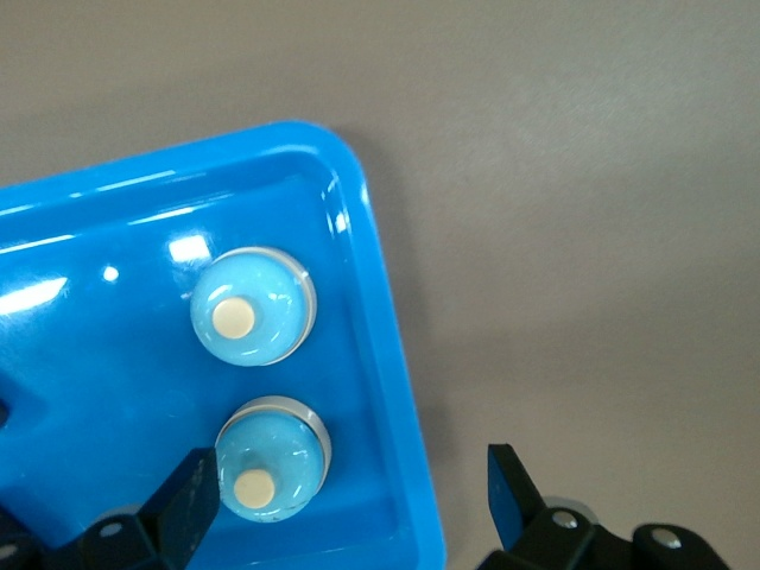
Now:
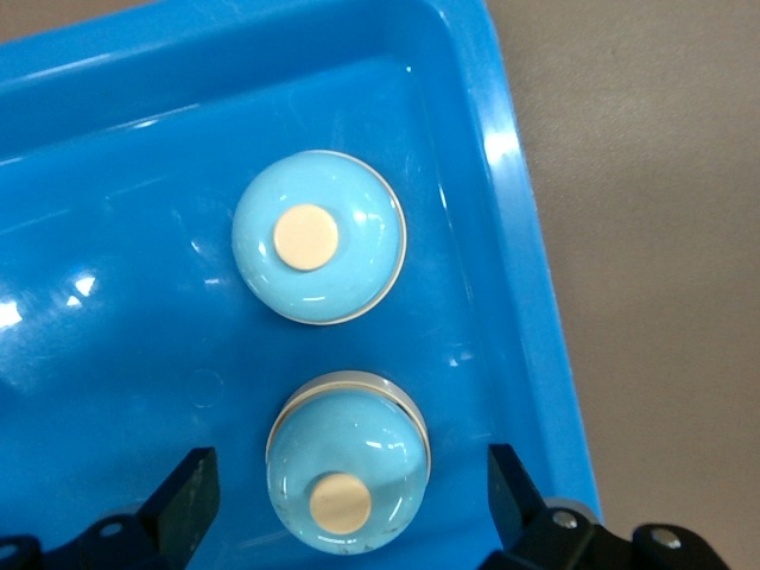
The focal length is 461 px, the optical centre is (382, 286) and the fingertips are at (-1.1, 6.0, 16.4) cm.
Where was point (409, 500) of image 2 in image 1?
[305, 487]
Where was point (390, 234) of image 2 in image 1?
[296, 304]
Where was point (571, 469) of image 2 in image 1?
[414, 477]
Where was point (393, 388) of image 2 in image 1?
[305, 409]
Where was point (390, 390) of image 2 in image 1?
[299, 410]
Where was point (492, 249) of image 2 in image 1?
[363, 318]
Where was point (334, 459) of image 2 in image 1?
[254, 459]
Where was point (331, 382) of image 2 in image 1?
[260, 405]
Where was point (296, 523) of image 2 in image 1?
[228, 499]
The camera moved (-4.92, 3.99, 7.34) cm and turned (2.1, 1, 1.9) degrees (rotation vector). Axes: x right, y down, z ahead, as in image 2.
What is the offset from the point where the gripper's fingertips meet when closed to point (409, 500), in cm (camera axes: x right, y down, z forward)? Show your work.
Same point in image 1: (305, 487)
Lens distortion: small
Corrected for the turn = (305, 487) rotated by (-2.1, -1, -1.9) degrees = (302, 511)
Disparity in x = 302 − 409 = -107 px
Pixels from centre = 302 − 382 = -80 px
Depth = (focal length × move right − pixels from centre × move ahead) ÷ disparity = (461 × (-4.92) − (-80) × 7.34) ÷ (-107) = (-2268.12 − (-587.2)) ÷ (-107) = -1680.92 ÷ (-107) = 15.7 cm
Right of the camera = (x − centre x) × depth ÷ focal length = (409 − 382) × 15.7 ÷ 461 = 0.9 cm
Down from the camera = (y − centre y) × depth ÷ focal length = (500 − 286) × 15.7 ÷ 461 = 7.3 cm
Offset = (right, down, depth) − fingertips = (0.9, 7.3, 15.7) − (-1.1, 6.0, 16.4) = (2.0, 1.3, -0.7) cm
Would closing now pinch that exact spot? maybe
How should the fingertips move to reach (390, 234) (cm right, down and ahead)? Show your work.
Same point in image 1: (296, 304)
Lens distortion: small
Corrected for the turn = (296, 304) rotated by (-2.1, -1, -1.9) degrees = (288, 324)
Disparity in x = 288 − 390 = -102 px
Pixels from centre = 288 − 382 = -94 px
Depth = (focal length × move right − pixels from centre × move ahead) ÷ disparity = (461 × (-4.92) − (-94) × 7.34) ÷ (-102) = (-2268.12 − (-689.96)) ÷ (-102) = -1578.16 ÷ (-102) = 15.5 cm
Right of the camera = (x − centre x) × depth ÷ focal length = (390 − 382) × 15.5 ÷ 461 = 0.3 cm
Down from the camera = (y − centre y) × depth ÷ focal length = (234 − 286) × 15.5 ÷ 461 = -1.7 cm
Offset = (right, down, depth) − fingertips = (0.3, -1.7, 15.5) − (-1.1, 6.0, 16.4) = (1.4, -7.7, -0.9) cm
Would closing now pinch that exact spot? no
